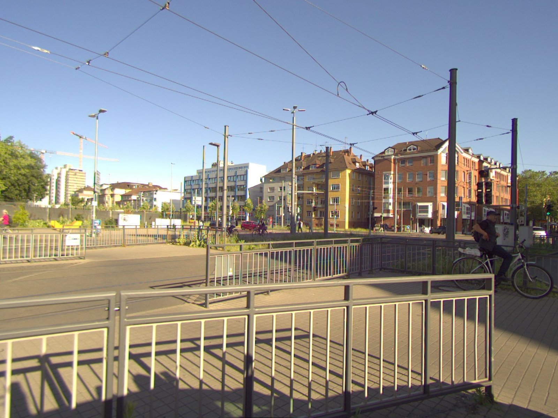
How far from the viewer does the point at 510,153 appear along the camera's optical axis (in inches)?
673

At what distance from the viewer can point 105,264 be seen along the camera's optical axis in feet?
31.4

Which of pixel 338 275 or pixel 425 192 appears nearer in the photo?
pixel 338 275

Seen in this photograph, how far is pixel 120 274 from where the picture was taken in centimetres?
807

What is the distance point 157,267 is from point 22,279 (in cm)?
311

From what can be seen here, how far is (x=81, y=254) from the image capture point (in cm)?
1128

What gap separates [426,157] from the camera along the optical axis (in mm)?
76218

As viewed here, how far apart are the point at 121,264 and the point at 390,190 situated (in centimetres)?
7733

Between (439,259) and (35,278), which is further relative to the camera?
(439,259)

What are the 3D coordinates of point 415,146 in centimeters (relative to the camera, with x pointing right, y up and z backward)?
(3096, 1368, -7926)

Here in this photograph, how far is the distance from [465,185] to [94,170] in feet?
247

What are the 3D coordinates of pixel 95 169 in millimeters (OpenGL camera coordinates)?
(-13503, 2769, -24701)

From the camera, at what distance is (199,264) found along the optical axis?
10.3 metres

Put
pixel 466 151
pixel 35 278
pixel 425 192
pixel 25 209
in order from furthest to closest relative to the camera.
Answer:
pixel 466 151 > pixel 425 192 > pixel 25 209 > pixel 35 278

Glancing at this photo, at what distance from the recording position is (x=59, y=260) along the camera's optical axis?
987 cm

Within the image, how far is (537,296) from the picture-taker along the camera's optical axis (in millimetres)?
7012

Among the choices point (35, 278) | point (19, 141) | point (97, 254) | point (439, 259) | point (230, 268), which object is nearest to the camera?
point (230, 268)

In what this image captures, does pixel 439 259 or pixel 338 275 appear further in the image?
pixel 439 259

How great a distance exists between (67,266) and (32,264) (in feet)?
2.87

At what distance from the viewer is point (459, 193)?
76.6 m

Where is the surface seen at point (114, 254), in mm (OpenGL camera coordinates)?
(-5650, -1515, -11584)

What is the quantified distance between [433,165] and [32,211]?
72.3 metres

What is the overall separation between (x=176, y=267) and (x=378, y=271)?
5579 mm
